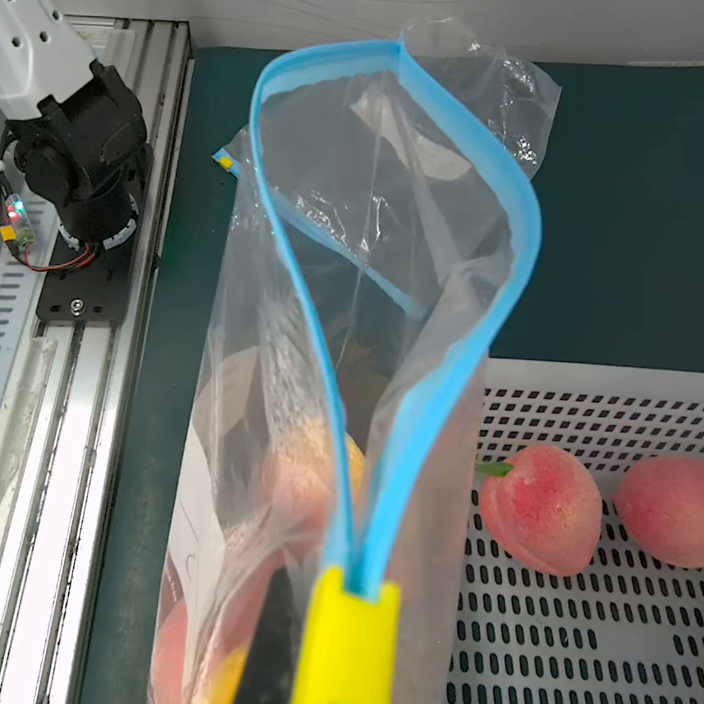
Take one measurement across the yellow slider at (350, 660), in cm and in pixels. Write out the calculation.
Real size ~ 1.2 cm
Edges: (301, 651), (394, 669)
Size in the image = sqrt((394 - 301)**2 + (669 - 651)**2) = 95 px
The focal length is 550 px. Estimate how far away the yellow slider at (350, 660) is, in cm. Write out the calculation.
Distance from the camera = focal length * real size / size in the image = 550 * 1.2 / 95 = 6.9 cm
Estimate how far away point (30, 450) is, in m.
0.41
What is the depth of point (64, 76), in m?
0.37
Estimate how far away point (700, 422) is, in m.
0.36
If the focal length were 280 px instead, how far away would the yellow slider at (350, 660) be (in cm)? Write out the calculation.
Distance from the camera = focal length * real size / size in the image = 280 * 1.2 / 95 = 3.5 cm
